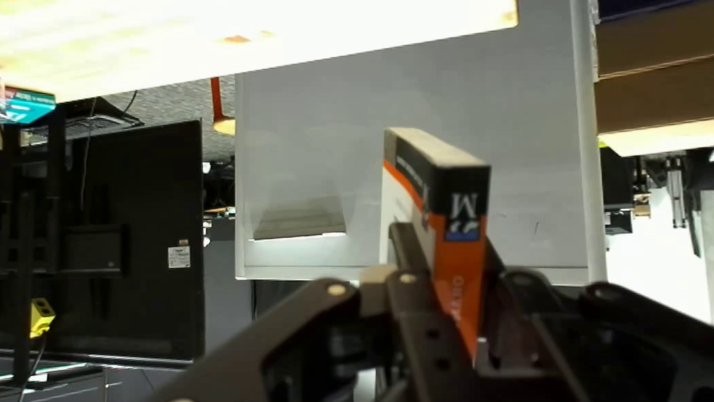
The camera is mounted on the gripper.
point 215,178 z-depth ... 5.19 metres
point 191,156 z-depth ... 1.74 metres
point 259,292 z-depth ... 6.50 metres
